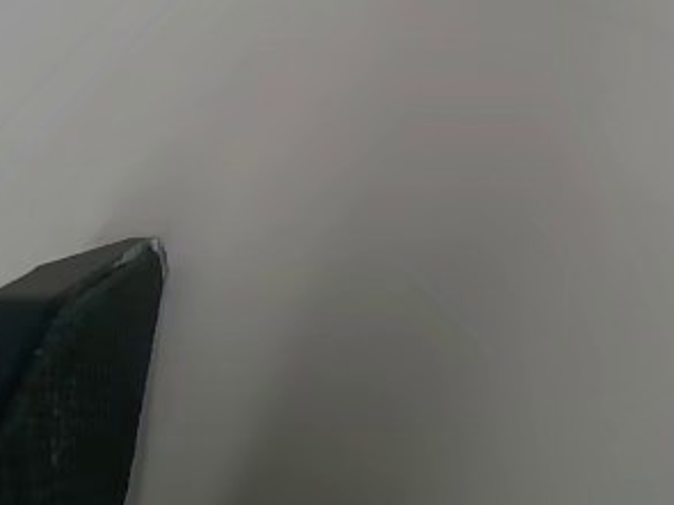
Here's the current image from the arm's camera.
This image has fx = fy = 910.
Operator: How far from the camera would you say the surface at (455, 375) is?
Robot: About 10.5 cm from the camera.
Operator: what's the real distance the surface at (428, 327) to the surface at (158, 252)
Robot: Straight line: 3.3 cm.
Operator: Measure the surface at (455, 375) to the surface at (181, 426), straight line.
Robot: ~3.1 cm
